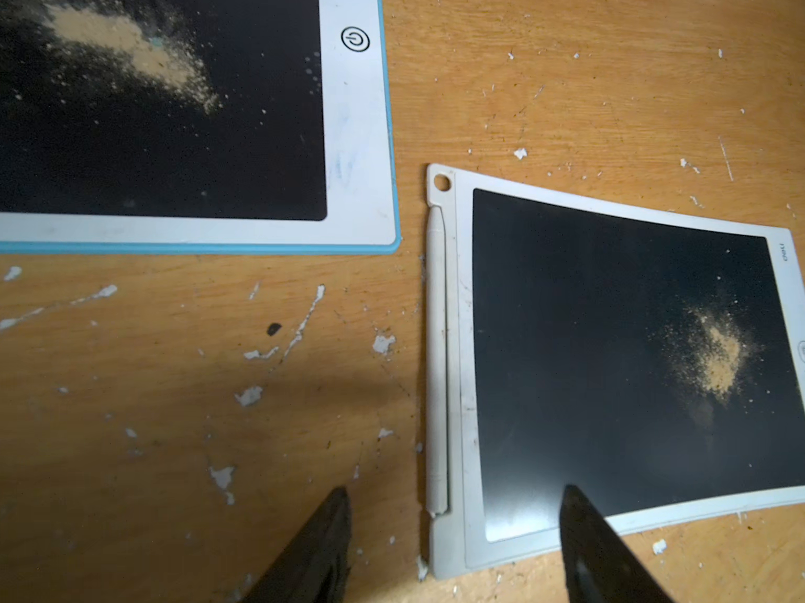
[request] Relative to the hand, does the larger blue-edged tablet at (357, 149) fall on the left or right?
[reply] left
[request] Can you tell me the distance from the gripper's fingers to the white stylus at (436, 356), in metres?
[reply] roughly 0.059 m
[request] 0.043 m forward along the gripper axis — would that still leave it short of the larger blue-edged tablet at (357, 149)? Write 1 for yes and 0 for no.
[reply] 1
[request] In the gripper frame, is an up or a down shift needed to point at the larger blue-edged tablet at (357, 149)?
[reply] up
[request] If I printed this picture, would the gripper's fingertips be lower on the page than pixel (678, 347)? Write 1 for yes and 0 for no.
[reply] 1
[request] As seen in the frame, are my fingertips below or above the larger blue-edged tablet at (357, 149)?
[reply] below
